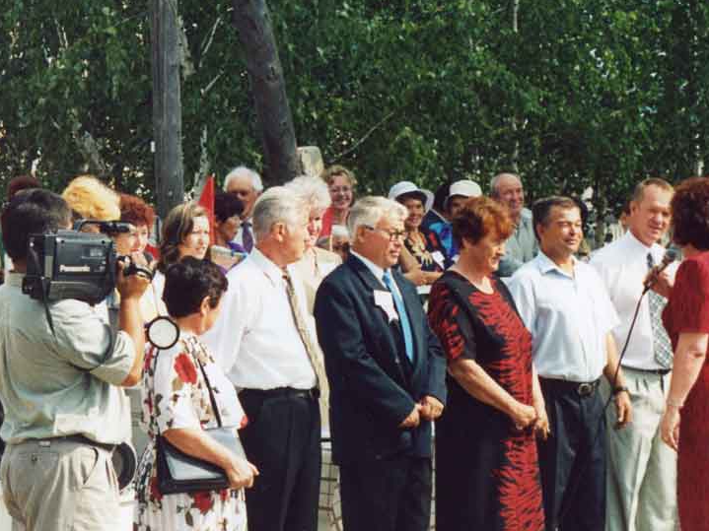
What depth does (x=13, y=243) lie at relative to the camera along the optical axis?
21.6 feet

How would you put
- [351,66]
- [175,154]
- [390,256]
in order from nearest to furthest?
[390,256] → [175,154] → [351,66]

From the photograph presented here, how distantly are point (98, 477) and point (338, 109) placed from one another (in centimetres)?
1356

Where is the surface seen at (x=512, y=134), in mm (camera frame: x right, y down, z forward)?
(1754, -1457, 22150)

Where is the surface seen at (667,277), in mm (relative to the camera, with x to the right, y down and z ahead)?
(1554, 59, 9882)

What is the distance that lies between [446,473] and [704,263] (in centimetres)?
157

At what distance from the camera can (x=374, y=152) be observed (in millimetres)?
20299

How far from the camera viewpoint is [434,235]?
12.3 metres

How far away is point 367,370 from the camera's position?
27.3 ft

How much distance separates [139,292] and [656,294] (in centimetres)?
414

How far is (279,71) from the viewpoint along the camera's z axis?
1404 cm

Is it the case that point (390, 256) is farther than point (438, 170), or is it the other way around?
point (438, 170)

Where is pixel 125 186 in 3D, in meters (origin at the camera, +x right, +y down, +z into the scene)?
(-2.48, -0.86, 21.63)

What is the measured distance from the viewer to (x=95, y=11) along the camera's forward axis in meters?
19.0

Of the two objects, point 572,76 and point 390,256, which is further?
point 572,76

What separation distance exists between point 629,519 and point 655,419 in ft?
1.69

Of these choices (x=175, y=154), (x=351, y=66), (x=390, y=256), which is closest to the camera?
(x=390, y=256)

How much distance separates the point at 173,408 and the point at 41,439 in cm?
78

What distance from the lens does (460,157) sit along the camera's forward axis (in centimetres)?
2170

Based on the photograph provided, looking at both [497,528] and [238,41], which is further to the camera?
[238,41]

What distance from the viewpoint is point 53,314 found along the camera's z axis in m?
6.37

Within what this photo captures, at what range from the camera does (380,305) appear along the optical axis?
848cm

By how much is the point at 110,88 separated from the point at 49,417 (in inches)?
515
